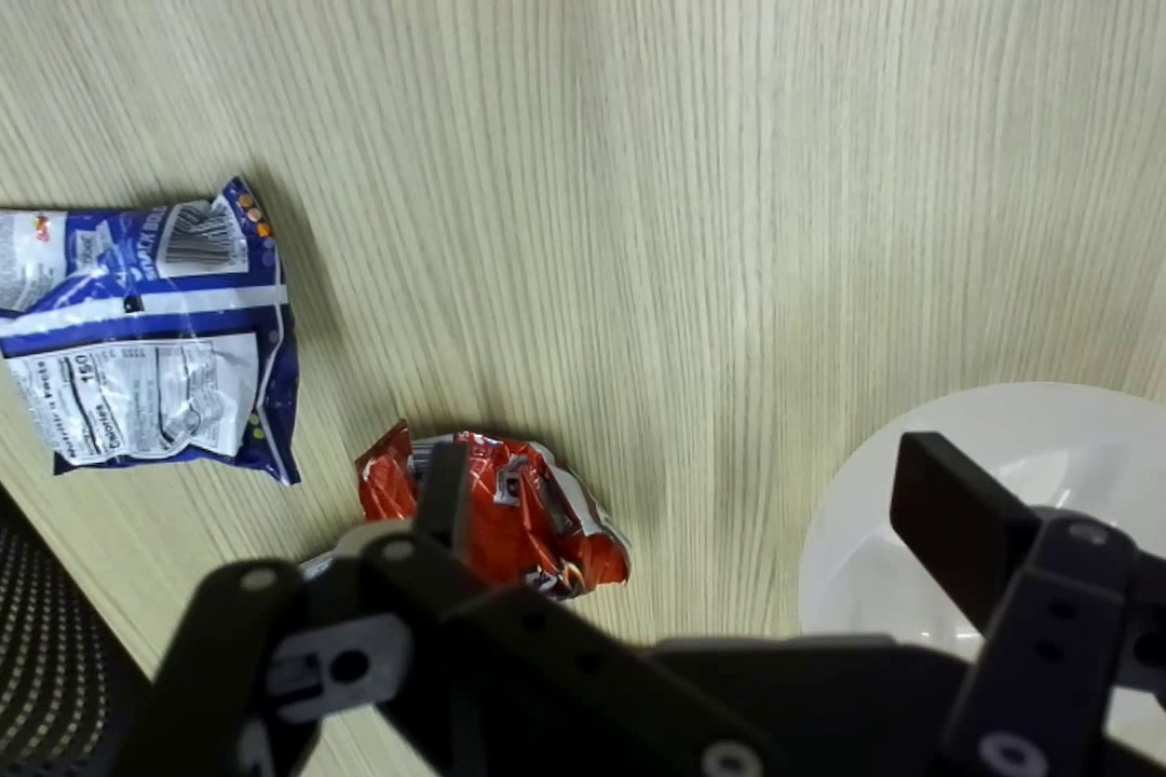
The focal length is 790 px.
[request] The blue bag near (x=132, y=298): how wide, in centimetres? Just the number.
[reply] 12.3
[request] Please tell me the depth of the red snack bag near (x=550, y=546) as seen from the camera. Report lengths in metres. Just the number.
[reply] 0.342
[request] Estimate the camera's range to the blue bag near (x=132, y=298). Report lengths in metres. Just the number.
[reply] 0.316
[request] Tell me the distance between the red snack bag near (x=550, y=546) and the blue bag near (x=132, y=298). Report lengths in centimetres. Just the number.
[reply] 20.0
